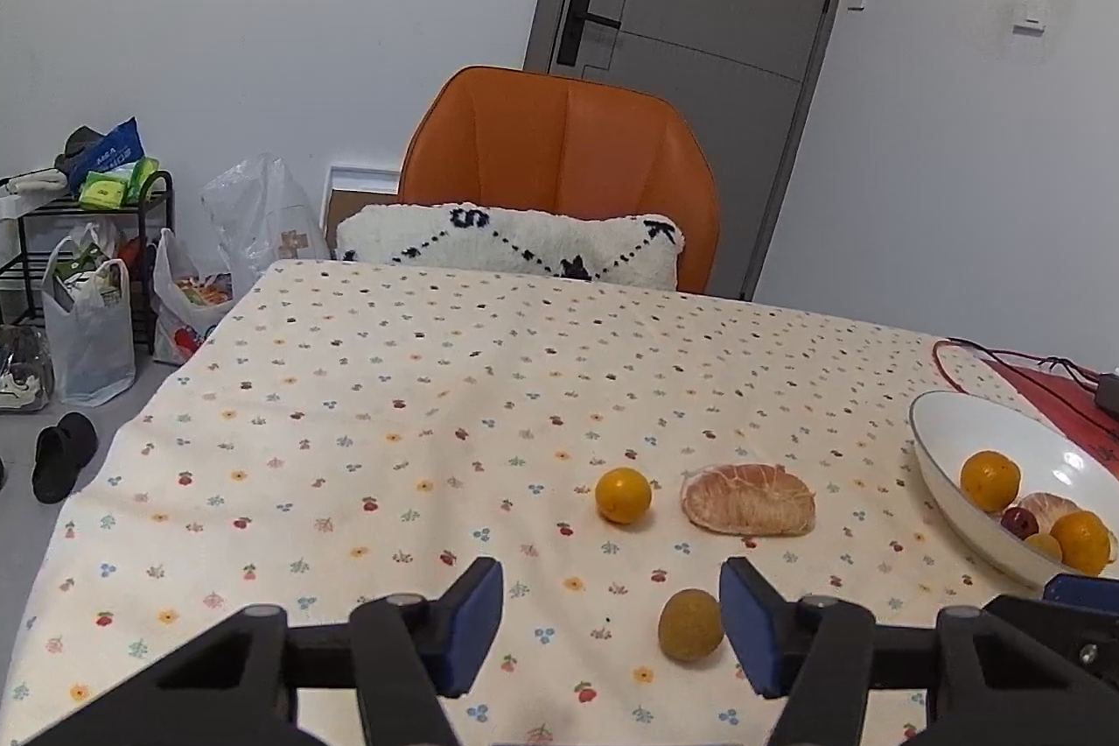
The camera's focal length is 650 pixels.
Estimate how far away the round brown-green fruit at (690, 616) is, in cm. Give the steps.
Physical size ≈ 2.8 cm
Endpoints: (690, 588), (690, 665)
Size in the image = 665 − 588 = 77 px
Distance = focal length × physical size ÷ size in the image = 650 × 2.8 ÷ 77 = 23.6 cm
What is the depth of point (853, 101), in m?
1.609
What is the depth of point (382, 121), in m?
1.598
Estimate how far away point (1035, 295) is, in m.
1.060
